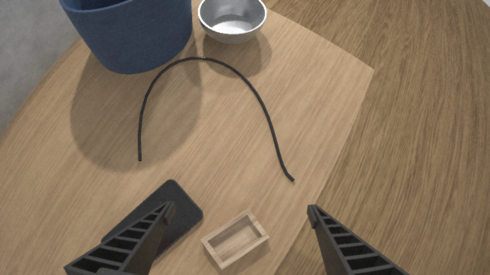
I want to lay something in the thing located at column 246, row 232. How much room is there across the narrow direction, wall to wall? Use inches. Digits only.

1.4

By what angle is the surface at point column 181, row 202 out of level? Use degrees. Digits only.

0

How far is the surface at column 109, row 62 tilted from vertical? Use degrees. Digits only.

3

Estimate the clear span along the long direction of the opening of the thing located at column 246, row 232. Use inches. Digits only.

2.5

